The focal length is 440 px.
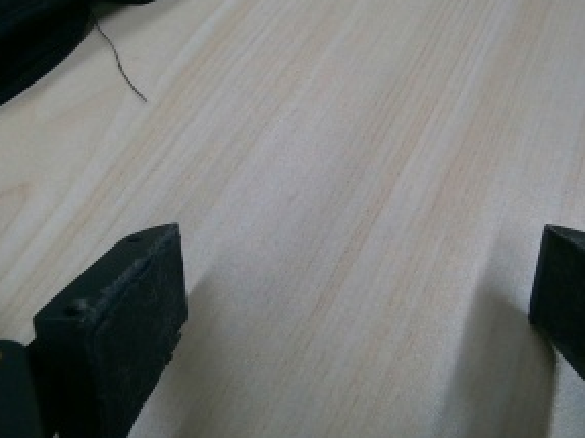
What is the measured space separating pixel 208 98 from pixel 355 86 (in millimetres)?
45

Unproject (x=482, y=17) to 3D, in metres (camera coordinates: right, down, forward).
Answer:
(0.066, -0.070, 0.150)

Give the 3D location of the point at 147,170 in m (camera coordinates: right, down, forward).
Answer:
(-0.040, -0.013, 0.125)

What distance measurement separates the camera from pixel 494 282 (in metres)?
0.106

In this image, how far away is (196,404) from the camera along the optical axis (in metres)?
0.096

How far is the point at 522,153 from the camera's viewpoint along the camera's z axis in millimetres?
123

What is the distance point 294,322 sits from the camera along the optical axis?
4.07 inches

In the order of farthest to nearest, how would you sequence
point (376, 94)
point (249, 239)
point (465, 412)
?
point (376, 94)
point (249, 239)
point (465, 412)

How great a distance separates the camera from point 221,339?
0.335 feet

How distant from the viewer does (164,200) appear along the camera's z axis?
12.0 centimetres

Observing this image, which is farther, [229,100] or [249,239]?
[229,100]

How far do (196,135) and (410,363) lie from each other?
85mm

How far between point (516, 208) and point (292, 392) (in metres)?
0.075

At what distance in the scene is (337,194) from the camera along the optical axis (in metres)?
0.119

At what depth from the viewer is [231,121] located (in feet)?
0.433

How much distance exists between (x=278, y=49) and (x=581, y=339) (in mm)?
118

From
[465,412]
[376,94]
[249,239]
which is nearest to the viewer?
[465,412]

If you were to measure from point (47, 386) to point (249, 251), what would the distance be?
0.056m

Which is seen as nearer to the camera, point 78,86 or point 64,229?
point 64,229

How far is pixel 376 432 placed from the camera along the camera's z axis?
0.300 ft

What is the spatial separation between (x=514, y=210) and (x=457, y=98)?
0.132ft

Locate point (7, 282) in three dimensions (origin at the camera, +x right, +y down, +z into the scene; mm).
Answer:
(-69, 15, 111)

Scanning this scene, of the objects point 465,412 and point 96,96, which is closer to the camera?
point 465,412
